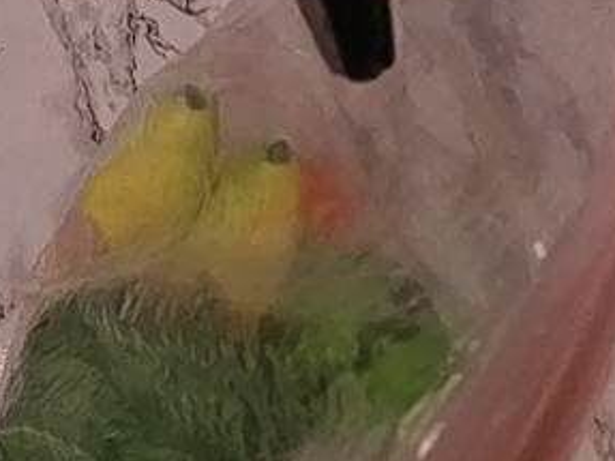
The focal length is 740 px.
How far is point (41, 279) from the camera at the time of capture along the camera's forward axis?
319mm

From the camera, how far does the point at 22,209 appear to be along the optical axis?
12.62 inches

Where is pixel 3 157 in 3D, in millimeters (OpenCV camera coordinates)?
(-139, -35, 320)

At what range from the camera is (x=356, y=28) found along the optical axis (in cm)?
7.2

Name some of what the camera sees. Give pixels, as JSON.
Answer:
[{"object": "zip-top bag", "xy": [541, 121]}]

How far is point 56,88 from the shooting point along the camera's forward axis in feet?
1.094

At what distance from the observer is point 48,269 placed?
321 mm

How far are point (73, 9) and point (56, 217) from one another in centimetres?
10.3

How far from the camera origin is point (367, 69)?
0.248 feet

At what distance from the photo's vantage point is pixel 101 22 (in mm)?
345

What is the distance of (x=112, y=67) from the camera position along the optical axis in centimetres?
34.4

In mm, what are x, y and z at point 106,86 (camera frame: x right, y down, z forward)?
(-96, -69, 342)
